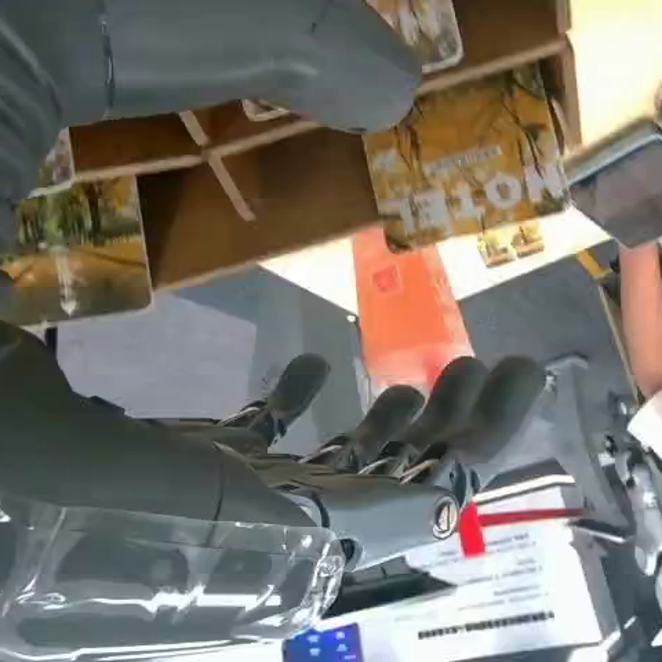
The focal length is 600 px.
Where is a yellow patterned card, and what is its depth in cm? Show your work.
Location: (465, 164)
Edge pixels: (373, 182), (556, 136)
Span in the image = √((556 − 373)² + (182 − 136)²) = 189 px
True span ≈ 5.6 cm
Depth = focal length × true span / span in the image = 600 × 5.6 / 189 = 17.8 cm
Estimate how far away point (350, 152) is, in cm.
19.5
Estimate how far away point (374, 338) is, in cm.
38.5
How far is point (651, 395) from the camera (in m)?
0.845
